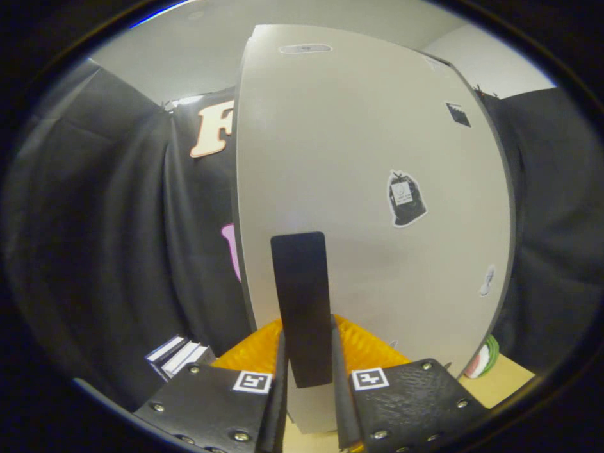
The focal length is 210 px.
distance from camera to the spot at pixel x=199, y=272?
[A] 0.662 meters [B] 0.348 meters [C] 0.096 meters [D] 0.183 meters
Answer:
[A] 0.662 meters
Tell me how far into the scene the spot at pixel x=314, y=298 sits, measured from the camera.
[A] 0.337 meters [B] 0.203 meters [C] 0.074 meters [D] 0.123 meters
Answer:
[D] 0.123 meters
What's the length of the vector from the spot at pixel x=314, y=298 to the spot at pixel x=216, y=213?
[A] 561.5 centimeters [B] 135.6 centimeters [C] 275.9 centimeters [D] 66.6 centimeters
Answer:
[D] 66.6 centimeters
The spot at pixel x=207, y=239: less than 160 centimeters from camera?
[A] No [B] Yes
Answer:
[B] Yes
